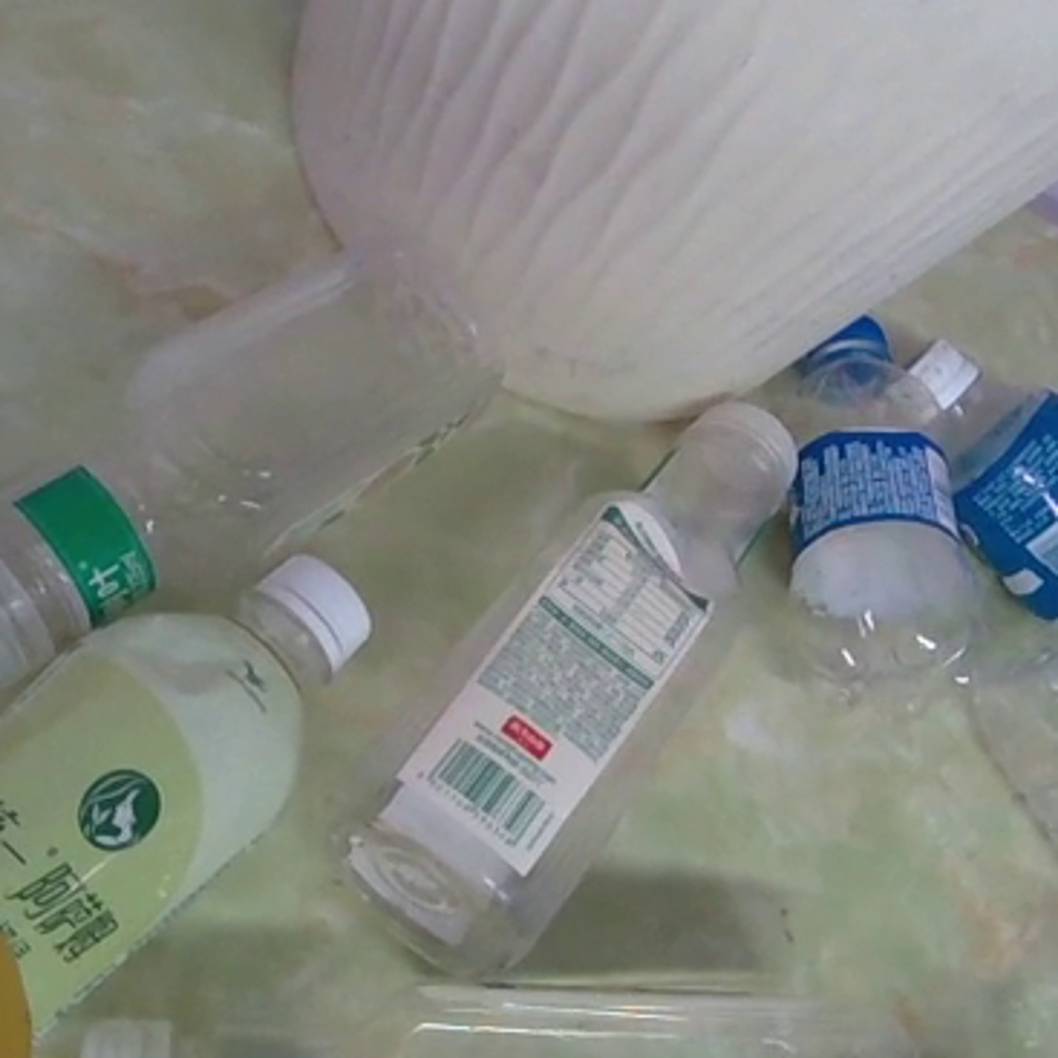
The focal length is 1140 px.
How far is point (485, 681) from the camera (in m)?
0.275
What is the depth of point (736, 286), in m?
0.299
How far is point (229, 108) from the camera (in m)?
0.380
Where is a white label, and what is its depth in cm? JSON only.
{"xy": [572, 673], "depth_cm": 28.7}
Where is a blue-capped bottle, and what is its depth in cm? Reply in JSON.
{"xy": [886, 586], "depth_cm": 37.3}
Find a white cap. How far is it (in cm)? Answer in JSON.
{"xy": [304, 583], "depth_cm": 28.8}
